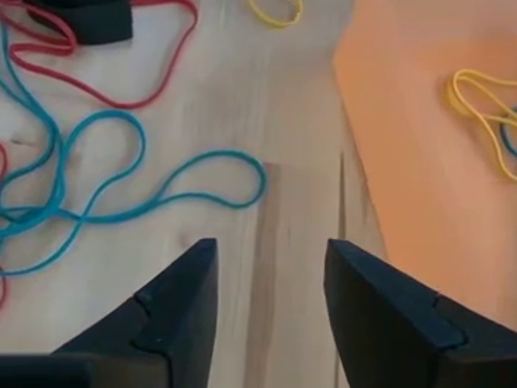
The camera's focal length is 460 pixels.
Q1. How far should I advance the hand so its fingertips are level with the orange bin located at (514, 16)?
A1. Roughly 21 cm ahead of the tips.

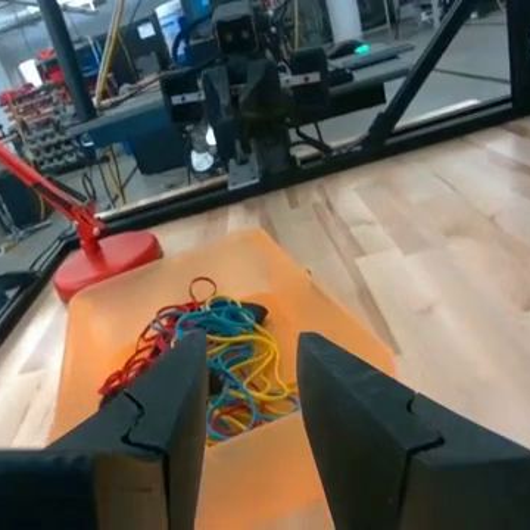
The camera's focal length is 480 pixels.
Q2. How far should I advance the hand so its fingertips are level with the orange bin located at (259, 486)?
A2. Roughly 7 cm ahead of the tips.

